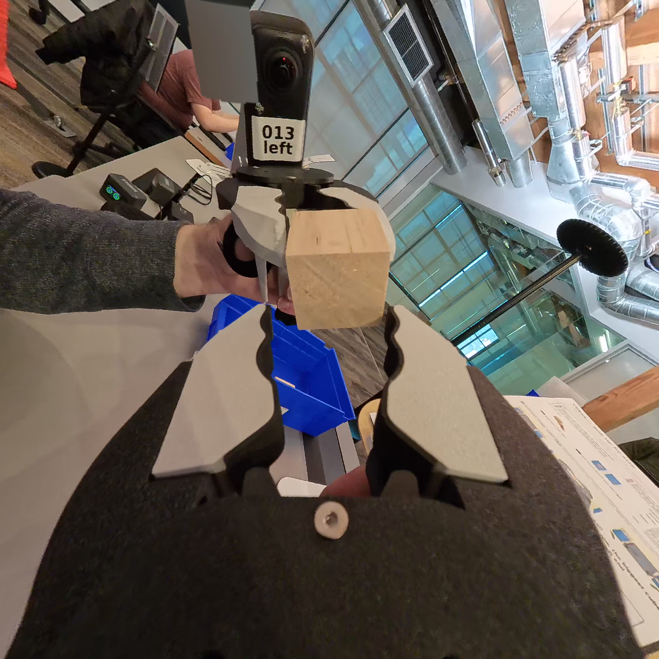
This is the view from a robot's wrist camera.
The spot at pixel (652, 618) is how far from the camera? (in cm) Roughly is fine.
About 27 cm.
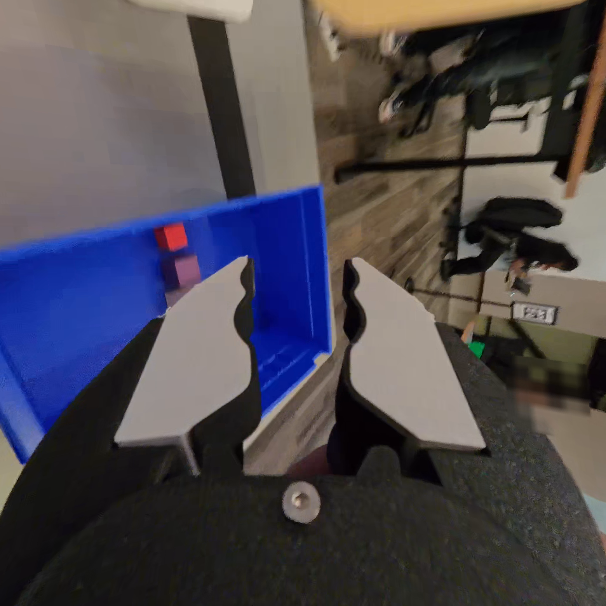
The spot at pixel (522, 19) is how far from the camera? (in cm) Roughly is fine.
About 173 cm.
